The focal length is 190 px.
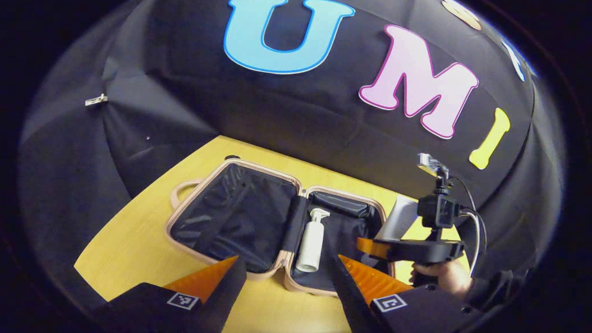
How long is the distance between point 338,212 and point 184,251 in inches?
16.06

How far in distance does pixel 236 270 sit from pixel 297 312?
25.9 cm

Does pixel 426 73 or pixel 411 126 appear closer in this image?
pixel 426 73

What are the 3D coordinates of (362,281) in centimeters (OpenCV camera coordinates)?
(4.5, 8.5, 9.3)

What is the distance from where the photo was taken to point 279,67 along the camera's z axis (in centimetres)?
41.2

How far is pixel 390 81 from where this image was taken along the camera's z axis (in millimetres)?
390

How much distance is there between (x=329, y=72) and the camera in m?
0.408

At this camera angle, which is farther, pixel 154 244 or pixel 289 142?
pixel 289 142

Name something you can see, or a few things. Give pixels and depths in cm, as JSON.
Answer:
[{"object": "yellow wood-grain tabletop", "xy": [142, 241], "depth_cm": 26.1}, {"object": "suitcase", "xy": [234, 219], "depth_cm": 35.9}, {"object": "white pump bottle", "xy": [310, 243], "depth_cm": 34.2}]

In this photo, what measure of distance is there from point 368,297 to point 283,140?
60.9cm

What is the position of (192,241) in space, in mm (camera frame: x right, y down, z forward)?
(-198, 159, 281)

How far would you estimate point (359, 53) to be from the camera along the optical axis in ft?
1.187

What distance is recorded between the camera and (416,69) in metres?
0.354

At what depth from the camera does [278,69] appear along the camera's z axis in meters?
0.416

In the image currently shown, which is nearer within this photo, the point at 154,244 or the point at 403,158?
the point at 154,244

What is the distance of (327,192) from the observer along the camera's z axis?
50.4 cm

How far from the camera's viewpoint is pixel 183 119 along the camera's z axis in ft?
1.988

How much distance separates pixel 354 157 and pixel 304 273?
0.457m
